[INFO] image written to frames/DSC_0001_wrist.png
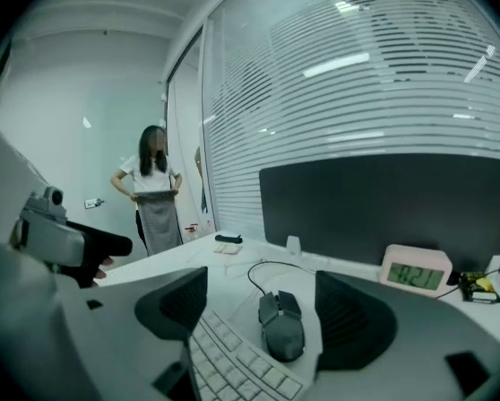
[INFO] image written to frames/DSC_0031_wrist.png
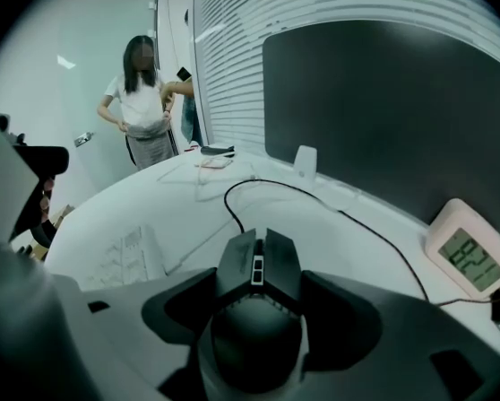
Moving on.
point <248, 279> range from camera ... 89 mm
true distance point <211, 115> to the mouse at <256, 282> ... 585 mm
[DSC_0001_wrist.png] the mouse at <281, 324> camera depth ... 135 mm
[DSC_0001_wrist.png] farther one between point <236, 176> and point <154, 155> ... point <154, 155>
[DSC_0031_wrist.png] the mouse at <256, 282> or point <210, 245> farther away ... point <210, 245>
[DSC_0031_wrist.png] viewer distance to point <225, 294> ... 77 mm
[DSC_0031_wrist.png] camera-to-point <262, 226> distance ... 159 mm
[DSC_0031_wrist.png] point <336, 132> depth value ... 164 mm
